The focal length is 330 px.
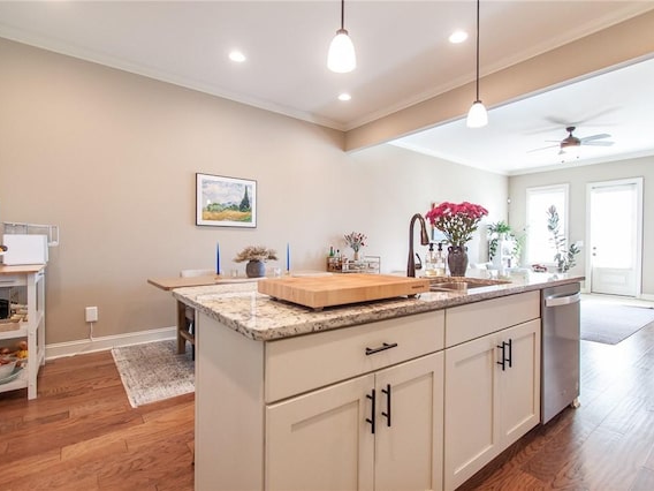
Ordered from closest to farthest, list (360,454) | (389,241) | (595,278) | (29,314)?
(360,454)
(29,314)
(389,241)
(595,278)

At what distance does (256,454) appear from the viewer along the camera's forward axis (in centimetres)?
89

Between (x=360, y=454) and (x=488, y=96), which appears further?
(x=488, y=96)

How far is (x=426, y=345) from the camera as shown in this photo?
1.21 meters

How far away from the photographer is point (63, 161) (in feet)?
10.2

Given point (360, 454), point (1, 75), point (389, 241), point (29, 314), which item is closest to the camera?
point (360, 454)

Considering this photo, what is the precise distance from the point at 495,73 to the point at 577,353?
8.61 ft

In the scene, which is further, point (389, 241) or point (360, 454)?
point (389, 241)

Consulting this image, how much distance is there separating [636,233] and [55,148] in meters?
8.94

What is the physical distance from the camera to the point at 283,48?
3061mm

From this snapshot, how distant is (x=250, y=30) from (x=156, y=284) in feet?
7.28

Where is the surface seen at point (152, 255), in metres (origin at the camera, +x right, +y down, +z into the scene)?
(-1.78, 0.10, 3.51)

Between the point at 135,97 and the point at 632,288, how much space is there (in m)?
8.68

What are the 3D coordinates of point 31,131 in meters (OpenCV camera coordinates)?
(-2.52, -0.97, 2.99)

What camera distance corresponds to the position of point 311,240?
4.65m

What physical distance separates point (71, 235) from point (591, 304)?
24.5 ft

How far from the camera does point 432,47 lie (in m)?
2.96

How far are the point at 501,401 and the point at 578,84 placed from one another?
3720 millimetres

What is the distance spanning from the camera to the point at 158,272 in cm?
354

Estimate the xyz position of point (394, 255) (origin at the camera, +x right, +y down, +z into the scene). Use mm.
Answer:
(1167, 169, 5690)

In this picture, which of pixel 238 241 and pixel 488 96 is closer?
pixel 488 96

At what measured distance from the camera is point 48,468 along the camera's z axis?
165 centimetres

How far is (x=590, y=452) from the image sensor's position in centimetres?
169
